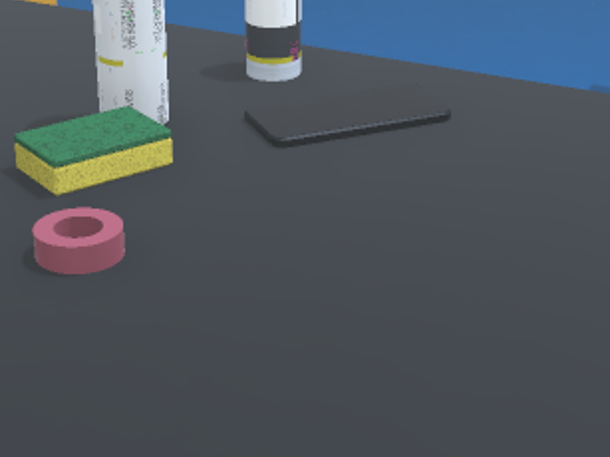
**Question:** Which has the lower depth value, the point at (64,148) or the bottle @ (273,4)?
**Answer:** point at (64,148)

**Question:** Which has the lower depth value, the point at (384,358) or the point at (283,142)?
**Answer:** point at (384,358)

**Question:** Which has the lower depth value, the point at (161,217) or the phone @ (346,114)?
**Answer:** point at (161,217)

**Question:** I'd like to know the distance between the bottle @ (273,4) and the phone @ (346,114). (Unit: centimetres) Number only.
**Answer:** 12.6

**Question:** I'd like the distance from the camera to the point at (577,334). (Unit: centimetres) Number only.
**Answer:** 84.0

